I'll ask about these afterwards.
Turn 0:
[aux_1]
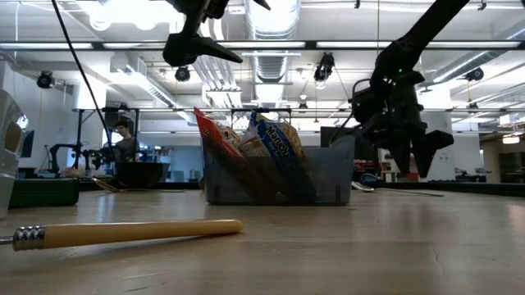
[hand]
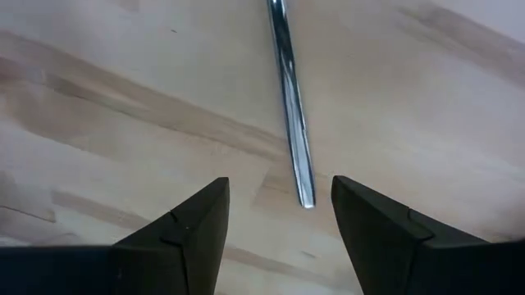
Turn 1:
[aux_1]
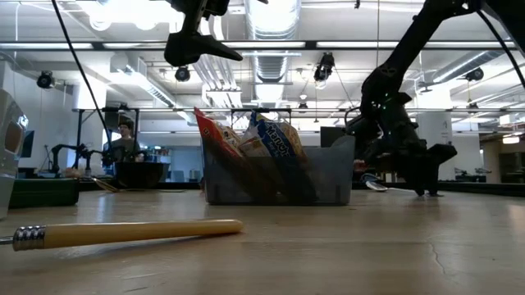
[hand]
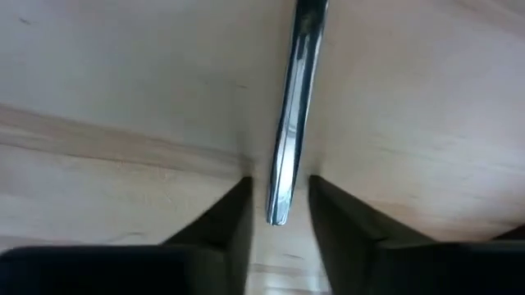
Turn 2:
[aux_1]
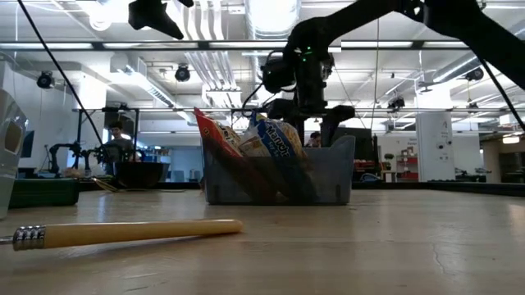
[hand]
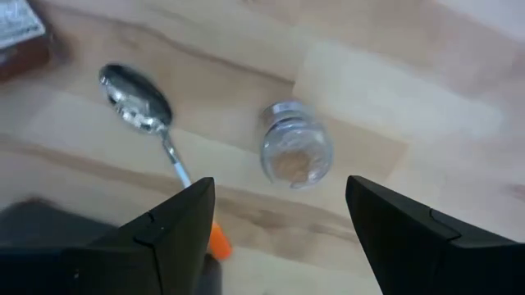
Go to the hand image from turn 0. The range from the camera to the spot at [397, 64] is 10.9 cm.
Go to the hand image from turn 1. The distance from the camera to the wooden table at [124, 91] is 7.0 cm.
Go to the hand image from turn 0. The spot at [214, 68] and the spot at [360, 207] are 8.3 cm apart.
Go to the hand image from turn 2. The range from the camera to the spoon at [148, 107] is 16.6 cm.
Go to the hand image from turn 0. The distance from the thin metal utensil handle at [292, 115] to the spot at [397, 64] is 4.9 cm.
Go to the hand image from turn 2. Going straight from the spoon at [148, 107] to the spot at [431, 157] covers 20.8 cm.
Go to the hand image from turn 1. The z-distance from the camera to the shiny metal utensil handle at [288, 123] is 7.9 cm.
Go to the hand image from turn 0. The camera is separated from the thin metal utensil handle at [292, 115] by 12.7 cm.
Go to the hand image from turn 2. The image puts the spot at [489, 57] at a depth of 17.7 cm.
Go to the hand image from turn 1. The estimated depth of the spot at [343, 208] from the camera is 7.5 cm.
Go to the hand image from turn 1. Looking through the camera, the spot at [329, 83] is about 7.0 cm away.
